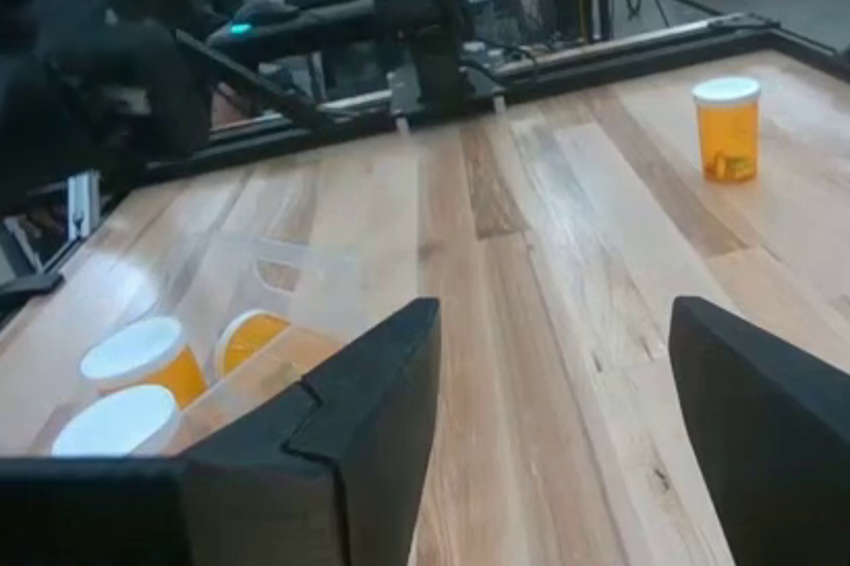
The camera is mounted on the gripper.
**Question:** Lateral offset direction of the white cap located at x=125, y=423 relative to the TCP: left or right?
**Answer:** left

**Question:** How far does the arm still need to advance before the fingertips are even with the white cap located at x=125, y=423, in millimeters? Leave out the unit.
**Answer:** 113

